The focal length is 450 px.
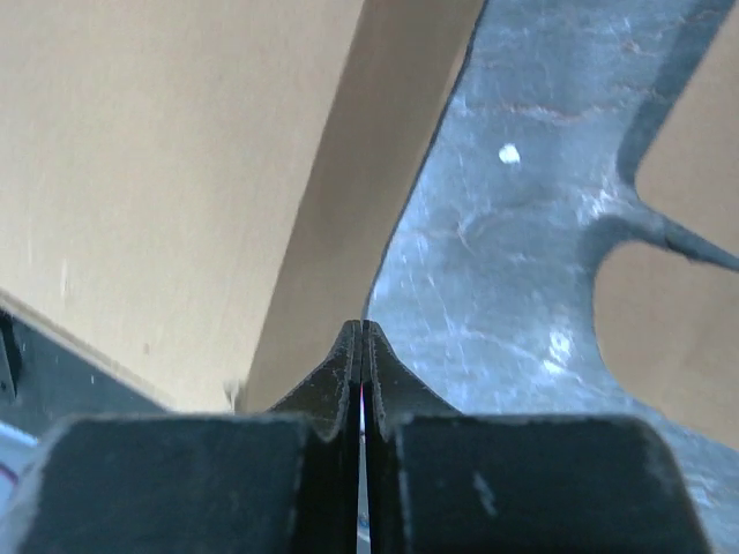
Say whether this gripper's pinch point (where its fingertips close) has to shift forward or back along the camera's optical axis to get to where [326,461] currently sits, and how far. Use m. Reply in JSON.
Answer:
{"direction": "back", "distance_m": 0.106}

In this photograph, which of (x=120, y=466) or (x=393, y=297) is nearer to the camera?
(x=120, y=466)

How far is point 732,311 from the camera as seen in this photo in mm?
155

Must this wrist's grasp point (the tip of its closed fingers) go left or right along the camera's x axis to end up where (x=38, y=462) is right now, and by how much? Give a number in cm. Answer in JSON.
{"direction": "left", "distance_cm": 2.2}

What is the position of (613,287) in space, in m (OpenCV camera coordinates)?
(0.084, 0.003, 0.152)

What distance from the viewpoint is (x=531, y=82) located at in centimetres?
15.8

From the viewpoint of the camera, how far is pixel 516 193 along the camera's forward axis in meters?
0.172

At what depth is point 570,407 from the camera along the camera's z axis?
193 mm

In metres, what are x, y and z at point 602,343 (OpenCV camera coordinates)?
(0.083, 0.023, 0.158)

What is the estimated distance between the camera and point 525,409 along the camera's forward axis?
0.201 m

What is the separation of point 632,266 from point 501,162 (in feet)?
0.192

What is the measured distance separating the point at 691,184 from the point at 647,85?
36 mm

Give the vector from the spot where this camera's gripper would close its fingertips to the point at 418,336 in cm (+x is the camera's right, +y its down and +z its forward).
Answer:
(2.6, 0.9, 5.8)

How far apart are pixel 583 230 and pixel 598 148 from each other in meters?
0.030

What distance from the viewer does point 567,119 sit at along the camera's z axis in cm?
15.8

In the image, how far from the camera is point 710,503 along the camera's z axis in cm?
18.6

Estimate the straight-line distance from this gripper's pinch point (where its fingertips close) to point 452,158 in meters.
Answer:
0.078

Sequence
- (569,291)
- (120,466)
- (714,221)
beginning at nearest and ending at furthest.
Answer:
(120,466), (714,221), (569,291)

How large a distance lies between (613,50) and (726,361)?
0.382ft

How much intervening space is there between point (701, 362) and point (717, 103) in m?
0.089

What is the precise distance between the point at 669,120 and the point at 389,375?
0.118 metres

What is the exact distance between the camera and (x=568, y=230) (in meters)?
0.170

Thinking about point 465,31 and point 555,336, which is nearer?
point 465,31

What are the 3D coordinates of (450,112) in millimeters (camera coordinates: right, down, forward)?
(32, -63, 171)

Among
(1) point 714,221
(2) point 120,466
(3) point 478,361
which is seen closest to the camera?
(2) point 120,466

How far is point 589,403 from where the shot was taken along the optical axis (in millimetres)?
190

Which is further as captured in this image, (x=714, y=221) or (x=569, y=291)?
(x=569, y=291)
